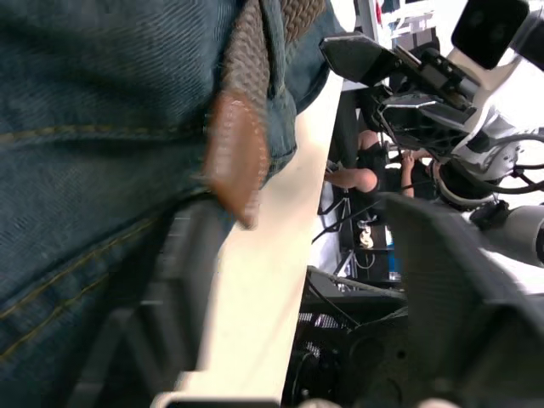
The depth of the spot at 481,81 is 21.5 cm.
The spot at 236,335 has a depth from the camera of 17.7 cm.
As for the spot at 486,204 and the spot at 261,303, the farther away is the spot at 486,204.
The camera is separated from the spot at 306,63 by 23.1 cm.
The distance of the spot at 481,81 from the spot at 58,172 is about 24.3 cm.
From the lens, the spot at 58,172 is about 7.2 cm away.
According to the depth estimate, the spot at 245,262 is 18.6 cm from the camera.
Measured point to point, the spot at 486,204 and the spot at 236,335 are 30.7 cm apart.
